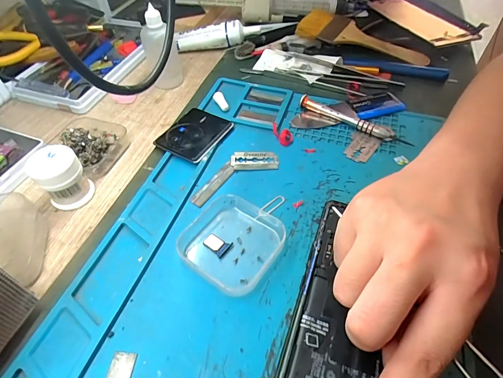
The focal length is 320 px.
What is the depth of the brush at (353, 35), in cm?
40.7
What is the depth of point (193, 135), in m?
0.30
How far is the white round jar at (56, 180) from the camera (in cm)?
25.2
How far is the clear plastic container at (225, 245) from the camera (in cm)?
22.7
